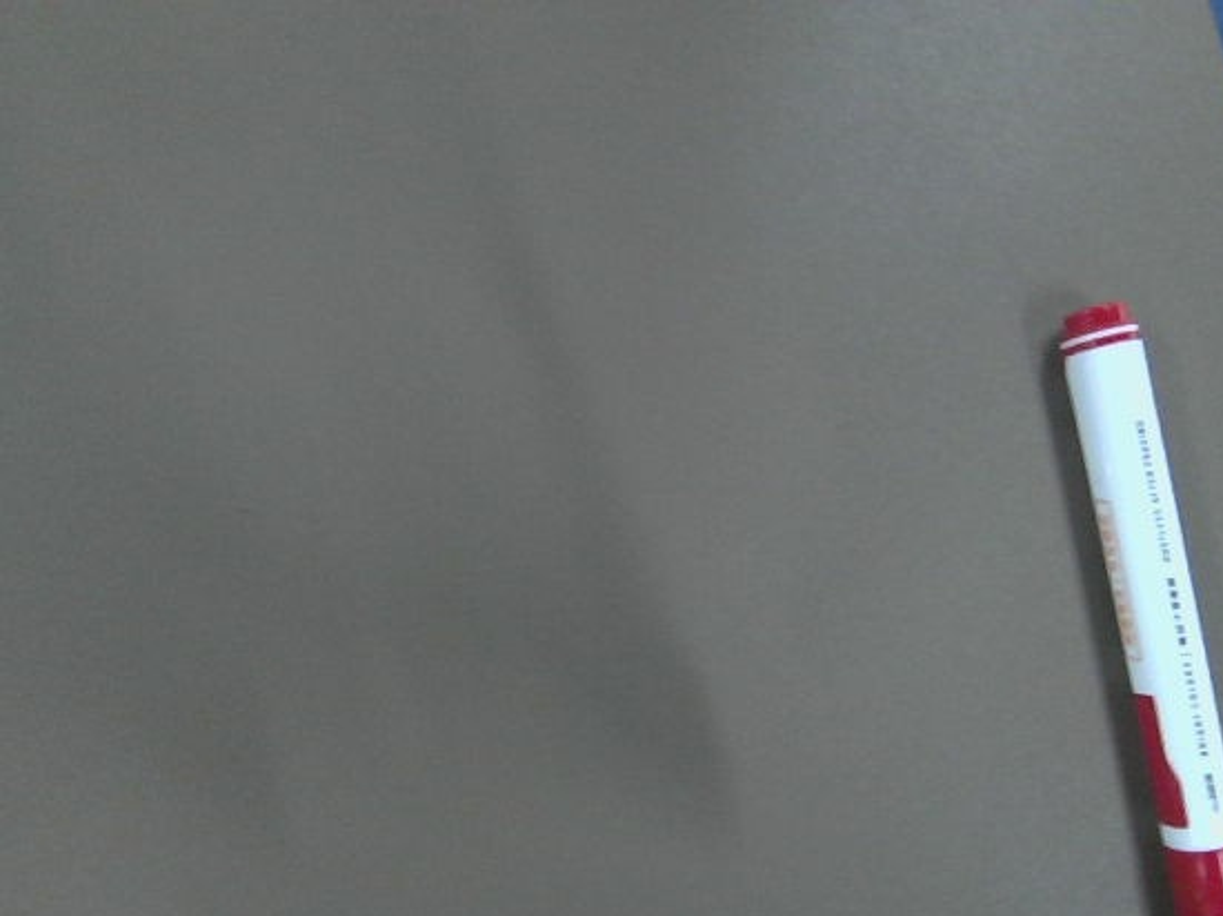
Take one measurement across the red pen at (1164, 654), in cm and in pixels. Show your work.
True span ≈ 1.6 cm
Opposite edges: (1127, 662), (1205, 646)
Apparent span = sqrt((1205 - 1127)^2 + (662 - 646)^2) = 80 px
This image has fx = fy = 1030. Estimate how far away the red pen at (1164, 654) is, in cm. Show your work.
Depth = focal length * true span / apparent span = 1030 * 1.6 / 80 = 20.6 cm
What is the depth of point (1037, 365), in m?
0.227
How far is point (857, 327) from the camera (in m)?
0.225
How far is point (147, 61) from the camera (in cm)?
21.7
